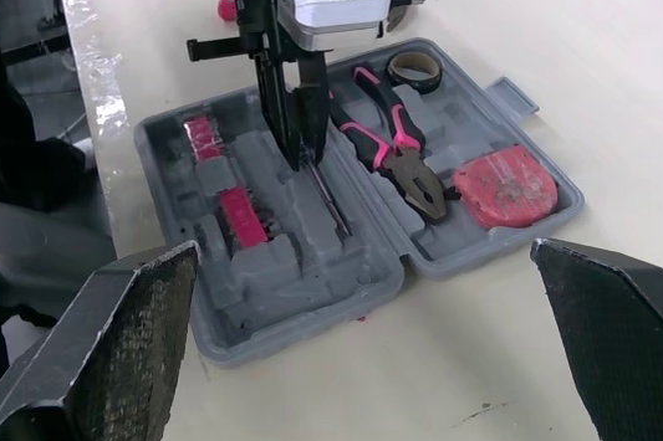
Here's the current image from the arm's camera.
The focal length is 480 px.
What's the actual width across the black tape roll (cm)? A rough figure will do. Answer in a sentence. A gripper closing on the black tape roll needs an opening of about 4 cm.
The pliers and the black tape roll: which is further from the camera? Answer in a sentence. Looking at the pliers and the black tape roll, the one further back is the black tape roll.
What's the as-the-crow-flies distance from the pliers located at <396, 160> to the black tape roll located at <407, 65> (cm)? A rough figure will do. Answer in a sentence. Measured in 3D, the distance from the pliers located at <396, 160> to the black tape roll located at <407, 65> is 11 cm.
